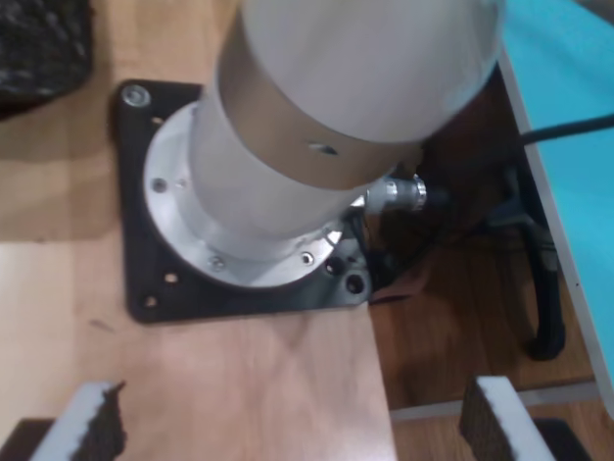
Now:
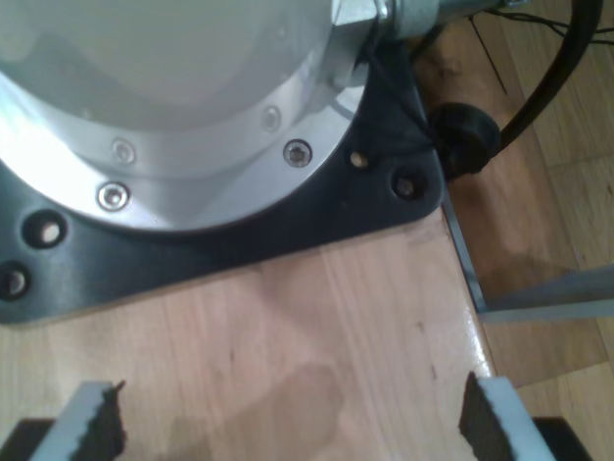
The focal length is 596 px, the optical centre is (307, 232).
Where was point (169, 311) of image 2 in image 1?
[225, 330]
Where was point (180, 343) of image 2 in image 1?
[229, 349]
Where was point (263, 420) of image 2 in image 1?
[267, 398]
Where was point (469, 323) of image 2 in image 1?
[375, 363]
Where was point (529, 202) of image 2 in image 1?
[385, 338]
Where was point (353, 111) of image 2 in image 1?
[334, 243]
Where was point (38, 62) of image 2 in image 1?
moved
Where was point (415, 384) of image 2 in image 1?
[346, 392]
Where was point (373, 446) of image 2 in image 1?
[321, 421]
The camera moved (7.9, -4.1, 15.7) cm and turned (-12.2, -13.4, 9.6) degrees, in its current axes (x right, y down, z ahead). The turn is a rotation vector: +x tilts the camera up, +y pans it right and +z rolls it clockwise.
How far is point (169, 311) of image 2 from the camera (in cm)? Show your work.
Same point in image 1: (225, 330)
Lens distortion: small
Corrected for the turn = (225, 330) rotated by (12.2, 13.4, -9.6) degrees = (372, 203)
Parallax in x = 372 − 169 = 203 px
Pixels from centre = 372 − 307 = 65 px
Depth = (focal length × move right − pixels from centre × move ahead) ÷ parallax = (596 × 7.9 − 65 × 15.7) ÷ 203 = (4708.4 − 1020.5) ÷ 203 = 3687.9 ÷ 203 = 18.2 cm
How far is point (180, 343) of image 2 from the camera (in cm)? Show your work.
Same point in image 1: (229, 349)
Lens distortion: small
Corrected for the turn = (229, 349) rotated by (12.2, 13.4, -9.6) degrees = (379, 220)
Parallax in x = 379 − 180 = 199 px
Pixels from centre = 379 − 307 = 72 px
Depth = (focal length × move right − pixels from centre × move ahead) ÷ parallax = (596 × 7.9 − 72 × 15.7) ÷ 199 = (4708.4 − 1130.4) ÷ 199 = 3578 ÷ 199 = 18.0 cm
